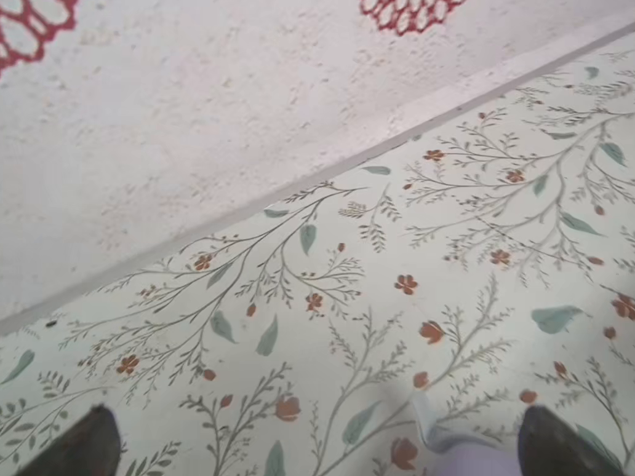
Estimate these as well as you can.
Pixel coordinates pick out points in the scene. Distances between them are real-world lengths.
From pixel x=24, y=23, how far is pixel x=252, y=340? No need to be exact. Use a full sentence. From pixel x=24, y=23 to pixel x=252, y=340 it is 24 centimetres.
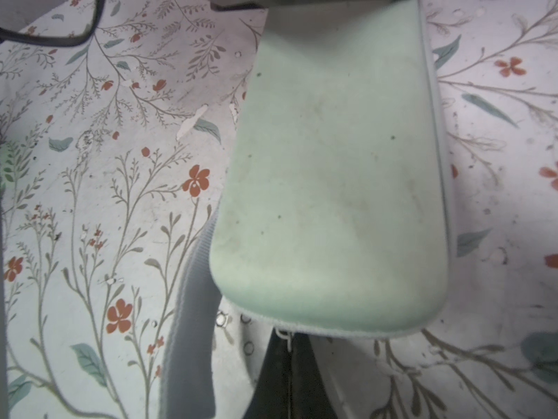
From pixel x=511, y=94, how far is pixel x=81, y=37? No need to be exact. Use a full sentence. From pixel x=511, y=94 to pixel x=81, y=37 it is 38 centimetres.
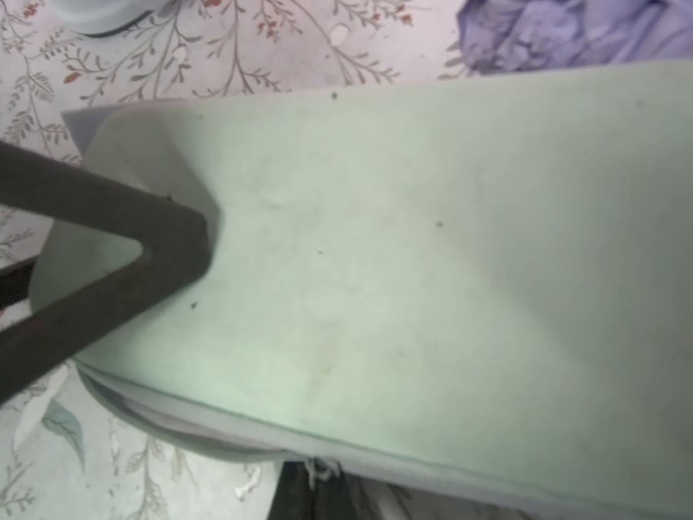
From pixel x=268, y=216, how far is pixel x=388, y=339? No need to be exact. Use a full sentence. From pixel x=268, y=216 to pixel x=388, y=339 it is 4 centimetres.
